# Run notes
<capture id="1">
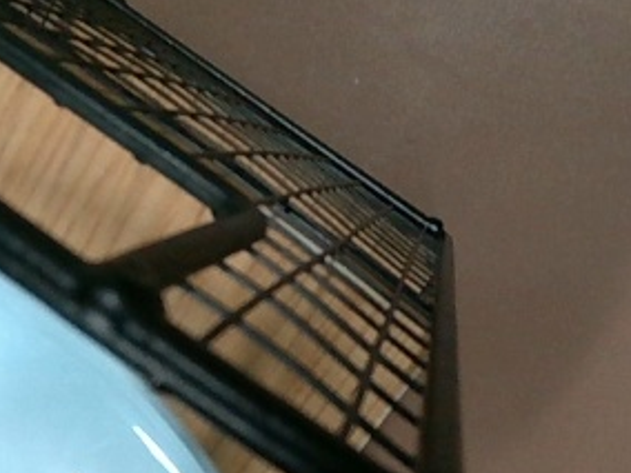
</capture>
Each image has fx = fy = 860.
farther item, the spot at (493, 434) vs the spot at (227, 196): the spot at (493, 434)
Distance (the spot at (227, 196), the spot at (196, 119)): 2.4 inches
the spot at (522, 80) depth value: 11.7 inches
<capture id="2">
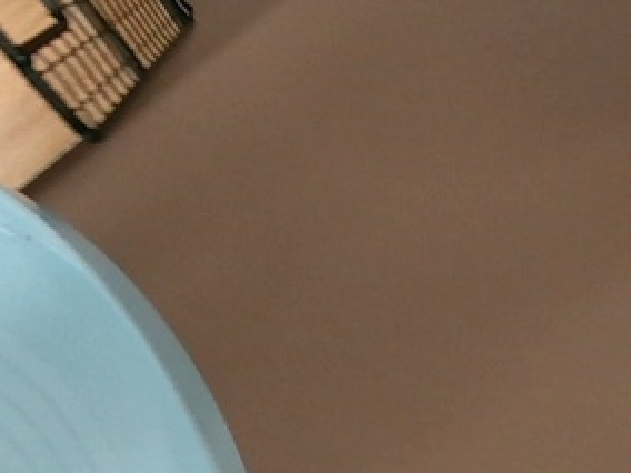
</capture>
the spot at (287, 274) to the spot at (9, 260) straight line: 13.8 inches
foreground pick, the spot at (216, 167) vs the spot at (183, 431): the spot at (183, 431)
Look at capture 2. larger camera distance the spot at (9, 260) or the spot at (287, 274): the spot at (287, 274)
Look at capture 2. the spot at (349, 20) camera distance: 18.7 inches
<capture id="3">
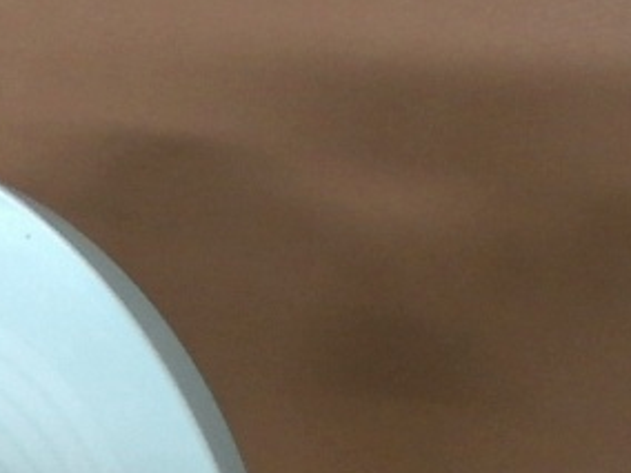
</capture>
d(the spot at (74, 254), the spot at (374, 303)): 6.7 inches
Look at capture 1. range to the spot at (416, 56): 11.9 inches
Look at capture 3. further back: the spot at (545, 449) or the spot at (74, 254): the spot at (545, 449)
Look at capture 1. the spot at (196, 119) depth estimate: 6.5 inches
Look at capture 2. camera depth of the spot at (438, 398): 22.2 inches
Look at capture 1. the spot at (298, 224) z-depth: 5.6 inches
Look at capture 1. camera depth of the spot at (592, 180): 11.6 inches
